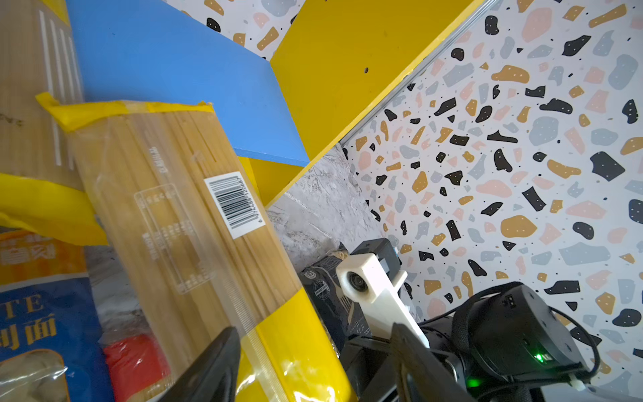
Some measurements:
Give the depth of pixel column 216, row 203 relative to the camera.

12.8 cm

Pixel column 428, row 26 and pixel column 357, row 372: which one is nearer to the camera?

pixel column 357, row 372

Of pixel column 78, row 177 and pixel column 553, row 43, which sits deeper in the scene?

pixel column 553, row 43

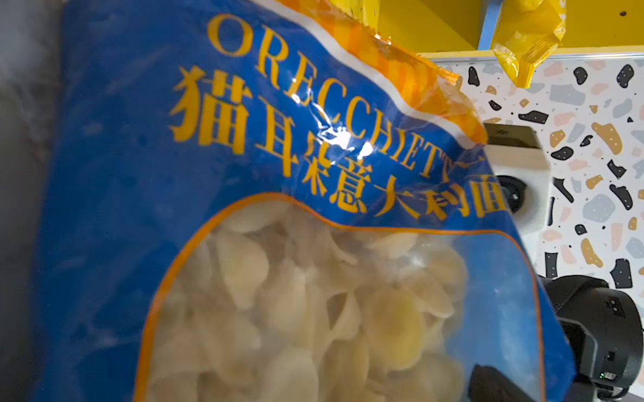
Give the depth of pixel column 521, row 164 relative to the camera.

15.7 cm

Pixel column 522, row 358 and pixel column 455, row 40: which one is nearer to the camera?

pixel column 522, row 358

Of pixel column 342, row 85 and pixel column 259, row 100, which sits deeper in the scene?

pixel column 342, row 85

